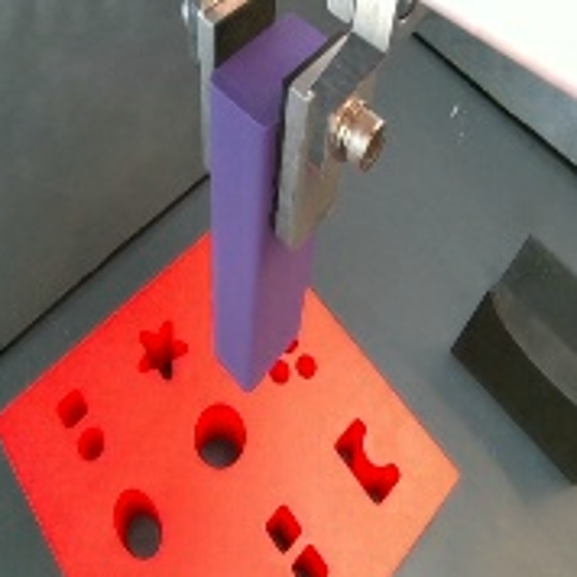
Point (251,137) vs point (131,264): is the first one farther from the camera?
No
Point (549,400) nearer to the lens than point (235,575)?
No
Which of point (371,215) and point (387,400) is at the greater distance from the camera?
point (371,215)
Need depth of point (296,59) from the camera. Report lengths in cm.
13.6
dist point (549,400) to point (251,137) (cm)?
35.5
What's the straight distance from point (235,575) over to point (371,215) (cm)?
29.6
